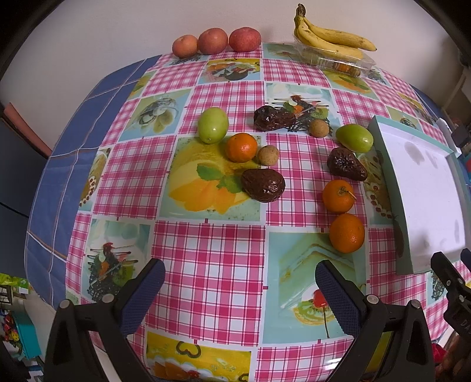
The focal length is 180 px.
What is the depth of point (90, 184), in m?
0.225
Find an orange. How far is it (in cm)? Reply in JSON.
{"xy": [347, 230], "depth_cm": 14.5}
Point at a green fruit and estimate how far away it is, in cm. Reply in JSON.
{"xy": [213, 122], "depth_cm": 19.5}
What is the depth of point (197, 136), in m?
0.231
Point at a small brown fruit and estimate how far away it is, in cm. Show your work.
Position in the image: (268, 154)
Opposite edges: (257, 153), (278, 157)
Span in pixels = sqrt((278 - 257)**2 + (157 - 153)**2) = 21 px
Actual span ~ 2.3 cm
Distance from the camera = focal length * actual span / span in pixels = 180 * 2.3 / 21 = 19.7 cm
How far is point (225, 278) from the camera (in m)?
0.167
